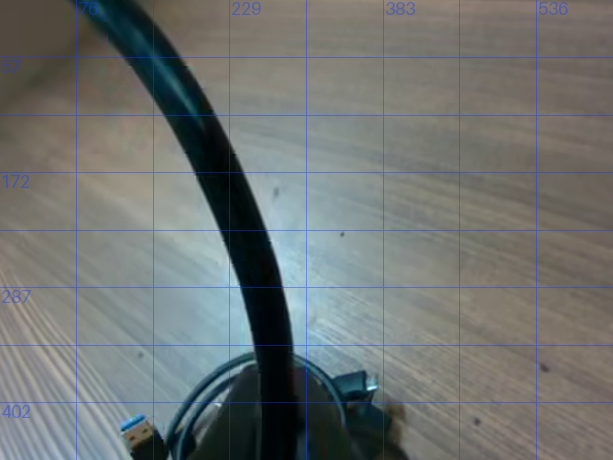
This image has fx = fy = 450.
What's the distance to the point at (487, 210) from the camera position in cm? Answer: 32.2
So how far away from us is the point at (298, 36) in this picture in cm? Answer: 54.0
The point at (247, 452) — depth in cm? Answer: 6.0
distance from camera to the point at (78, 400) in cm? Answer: 33.8
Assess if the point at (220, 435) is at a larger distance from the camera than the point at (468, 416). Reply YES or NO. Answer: NO
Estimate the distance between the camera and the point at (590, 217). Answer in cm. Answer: 29.6
